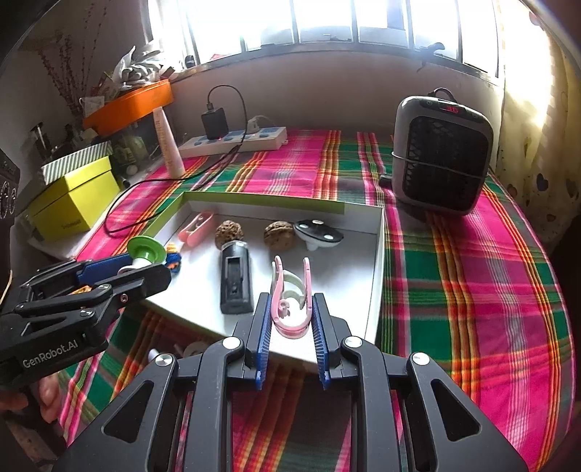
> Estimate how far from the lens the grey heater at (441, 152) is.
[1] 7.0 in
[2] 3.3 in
[1] 7.0 in
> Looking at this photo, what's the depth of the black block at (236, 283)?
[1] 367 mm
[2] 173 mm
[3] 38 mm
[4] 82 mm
[2] 173 mm
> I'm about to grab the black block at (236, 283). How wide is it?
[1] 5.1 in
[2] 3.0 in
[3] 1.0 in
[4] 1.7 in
[3] 1.0 in
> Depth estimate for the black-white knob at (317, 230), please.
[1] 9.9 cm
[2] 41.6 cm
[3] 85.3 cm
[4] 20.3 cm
[4] 20.3 cm
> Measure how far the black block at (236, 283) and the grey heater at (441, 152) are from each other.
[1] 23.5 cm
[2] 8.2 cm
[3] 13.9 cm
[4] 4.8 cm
[1] 23.5 cm
